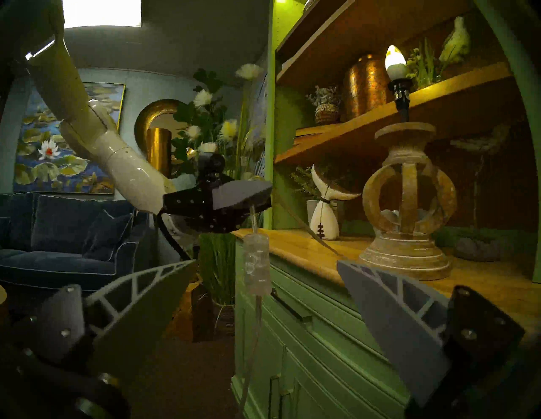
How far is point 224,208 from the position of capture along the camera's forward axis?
22.8cm

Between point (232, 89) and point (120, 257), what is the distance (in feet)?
7.618

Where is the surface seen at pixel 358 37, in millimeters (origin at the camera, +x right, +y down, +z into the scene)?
(310, -576, 594)

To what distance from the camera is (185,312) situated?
122.0 centimetres

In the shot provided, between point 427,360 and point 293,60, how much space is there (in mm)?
962

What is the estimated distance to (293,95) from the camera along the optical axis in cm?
95.0

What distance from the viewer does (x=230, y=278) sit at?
130.2 centimetres

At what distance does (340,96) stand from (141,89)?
2272 mm

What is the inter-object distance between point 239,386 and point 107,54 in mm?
2954

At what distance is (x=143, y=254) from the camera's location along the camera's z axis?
1422mm

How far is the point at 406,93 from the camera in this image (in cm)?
30.1

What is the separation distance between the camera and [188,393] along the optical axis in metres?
0.802

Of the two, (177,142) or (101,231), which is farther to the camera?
(177,142)

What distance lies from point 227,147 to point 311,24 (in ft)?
2.485

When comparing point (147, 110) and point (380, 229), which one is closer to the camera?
point (380, 229)

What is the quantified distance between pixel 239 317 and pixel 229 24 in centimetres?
220.2

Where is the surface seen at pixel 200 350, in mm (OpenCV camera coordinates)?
(-400, 864, 1138)

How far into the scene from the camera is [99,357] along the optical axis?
47mm

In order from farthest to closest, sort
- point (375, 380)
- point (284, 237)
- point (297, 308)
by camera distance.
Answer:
point (284, 237) → point (297, 308) → point (375, 380)

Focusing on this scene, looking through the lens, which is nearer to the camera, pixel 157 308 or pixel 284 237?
pixel 157 308

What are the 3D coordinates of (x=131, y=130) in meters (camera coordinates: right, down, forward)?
(-1.432, -0.814, 1.999)

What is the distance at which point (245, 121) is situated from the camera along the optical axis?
1152 mm

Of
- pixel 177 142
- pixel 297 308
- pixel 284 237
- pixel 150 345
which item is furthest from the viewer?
pixel 177 142
